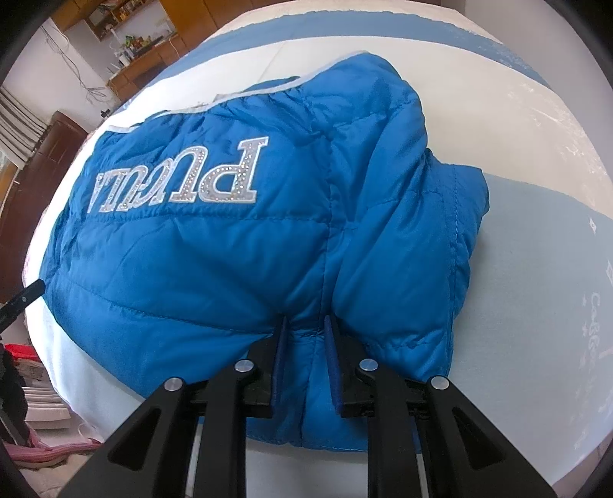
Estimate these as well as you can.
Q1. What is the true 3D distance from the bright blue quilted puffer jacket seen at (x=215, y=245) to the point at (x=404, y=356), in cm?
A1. 10.6

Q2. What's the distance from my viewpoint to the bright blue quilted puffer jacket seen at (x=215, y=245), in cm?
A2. 11.6

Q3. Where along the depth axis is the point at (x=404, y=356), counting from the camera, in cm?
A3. 9.3

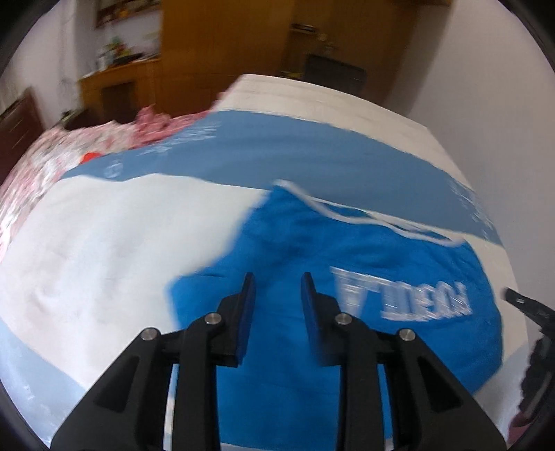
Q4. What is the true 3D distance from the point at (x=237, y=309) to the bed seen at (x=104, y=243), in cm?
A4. 26.7

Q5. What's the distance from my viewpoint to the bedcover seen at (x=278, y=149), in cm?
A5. 39.7

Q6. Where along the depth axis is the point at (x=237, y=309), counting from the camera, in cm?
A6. 8.7

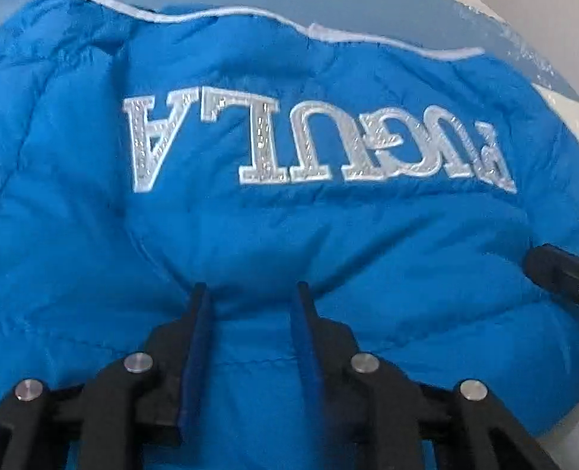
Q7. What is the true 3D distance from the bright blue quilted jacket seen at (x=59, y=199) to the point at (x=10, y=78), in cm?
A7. 7.8

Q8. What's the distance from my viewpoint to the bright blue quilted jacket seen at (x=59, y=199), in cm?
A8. 11.7

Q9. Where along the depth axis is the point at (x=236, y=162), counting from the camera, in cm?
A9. 14.6

